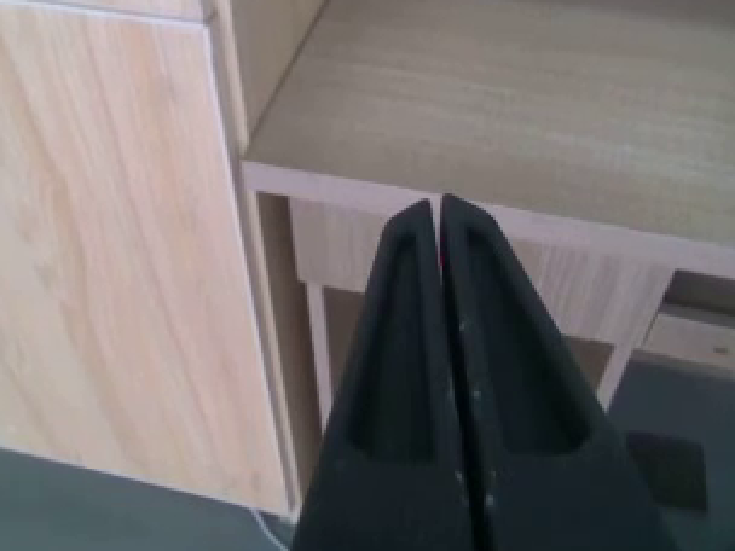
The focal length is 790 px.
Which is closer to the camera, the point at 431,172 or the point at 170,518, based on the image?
the point at 431,172

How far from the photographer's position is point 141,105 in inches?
18.98

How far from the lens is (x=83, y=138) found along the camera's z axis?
51.2 cm

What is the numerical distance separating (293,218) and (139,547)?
0.50 metres

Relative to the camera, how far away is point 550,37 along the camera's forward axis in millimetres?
596

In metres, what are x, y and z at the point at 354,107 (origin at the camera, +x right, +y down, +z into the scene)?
(-0.009, -0.115, 0.543)

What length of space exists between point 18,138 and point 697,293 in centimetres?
47.1

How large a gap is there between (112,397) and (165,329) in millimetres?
149

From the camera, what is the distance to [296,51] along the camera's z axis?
0.57 meters

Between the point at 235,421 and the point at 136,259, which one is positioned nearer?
the point at 136,259

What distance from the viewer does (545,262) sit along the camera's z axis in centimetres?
52.7

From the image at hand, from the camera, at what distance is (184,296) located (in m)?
0.62

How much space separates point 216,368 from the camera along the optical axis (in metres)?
0.69

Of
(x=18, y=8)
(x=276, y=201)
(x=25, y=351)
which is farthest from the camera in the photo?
(x=25, y=351)

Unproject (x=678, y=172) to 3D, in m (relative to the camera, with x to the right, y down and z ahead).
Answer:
(0.200, -0.066, 0.512)

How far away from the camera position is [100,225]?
57.4cm

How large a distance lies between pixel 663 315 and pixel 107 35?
1.317ft

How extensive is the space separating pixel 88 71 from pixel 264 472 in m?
0.48

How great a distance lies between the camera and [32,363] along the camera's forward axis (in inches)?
29.33

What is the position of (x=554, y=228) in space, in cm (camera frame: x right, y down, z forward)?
(11.5, -2.9, 49.0)

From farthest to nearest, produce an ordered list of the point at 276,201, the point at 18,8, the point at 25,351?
the point at 25,351, the point at 276,201, the point at 18,8

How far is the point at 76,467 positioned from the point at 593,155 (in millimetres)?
701

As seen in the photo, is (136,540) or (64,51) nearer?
(64,51)
